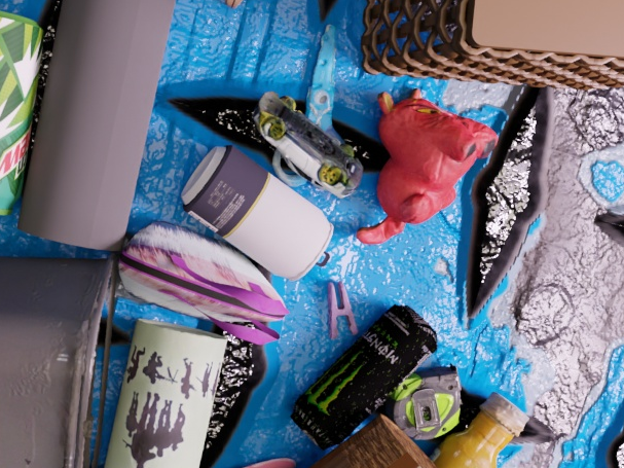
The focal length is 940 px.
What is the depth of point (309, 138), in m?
0.740
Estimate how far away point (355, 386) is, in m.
0.773
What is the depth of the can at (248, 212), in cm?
75.9
